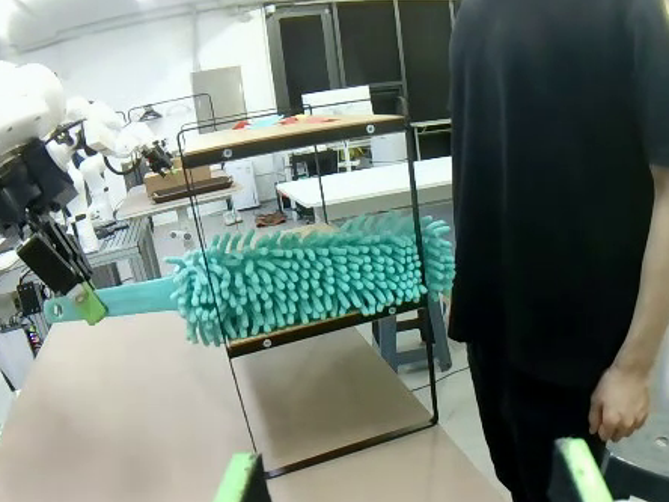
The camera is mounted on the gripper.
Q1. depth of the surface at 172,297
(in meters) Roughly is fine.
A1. It's roughly 0.50 m from the lens.

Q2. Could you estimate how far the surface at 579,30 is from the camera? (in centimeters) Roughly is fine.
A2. Looks like 52 cm.

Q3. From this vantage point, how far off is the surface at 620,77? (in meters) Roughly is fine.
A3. The depth is 0.50 m.

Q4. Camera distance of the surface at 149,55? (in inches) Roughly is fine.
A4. Looks like 234 in.

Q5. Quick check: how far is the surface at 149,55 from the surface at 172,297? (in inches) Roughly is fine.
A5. Just about 248 in.

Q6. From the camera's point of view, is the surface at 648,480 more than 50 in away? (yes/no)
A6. No

